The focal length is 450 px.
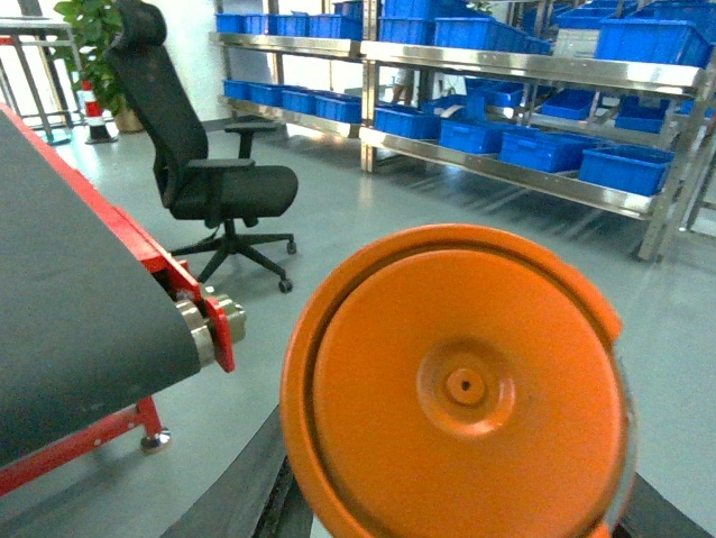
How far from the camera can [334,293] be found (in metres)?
0.066

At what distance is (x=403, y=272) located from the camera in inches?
2.56

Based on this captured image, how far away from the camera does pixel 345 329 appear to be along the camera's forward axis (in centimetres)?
6.5

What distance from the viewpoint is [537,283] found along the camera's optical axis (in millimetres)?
64

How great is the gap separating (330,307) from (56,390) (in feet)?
1.502

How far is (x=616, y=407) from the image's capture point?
64mm

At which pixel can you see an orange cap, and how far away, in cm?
(453, 393), 6.6 cm

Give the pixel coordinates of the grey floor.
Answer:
[304, 249]

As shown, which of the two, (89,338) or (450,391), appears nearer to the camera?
(450,391)

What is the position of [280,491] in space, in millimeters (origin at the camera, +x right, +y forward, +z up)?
(-12, 68, -34)

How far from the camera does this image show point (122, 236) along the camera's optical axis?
0.661 m

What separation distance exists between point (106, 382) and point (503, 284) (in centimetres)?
47.3

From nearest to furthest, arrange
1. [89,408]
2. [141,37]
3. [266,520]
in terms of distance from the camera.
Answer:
1. [266,520]
2. [89,408]
3. [141,37]

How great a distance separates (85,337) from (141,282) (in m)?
0.106

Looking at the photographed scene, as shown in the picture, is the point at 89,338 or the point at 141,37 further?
the point at 141,37

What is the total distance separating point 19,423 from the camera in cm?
39.7

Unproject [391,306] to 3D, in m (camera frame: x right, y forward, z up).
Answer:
(0.005, 0.065, -0.005)

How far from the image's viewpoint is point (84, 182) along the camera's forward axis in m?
0.863

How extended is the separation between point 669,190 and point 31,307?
245.3 centimetres
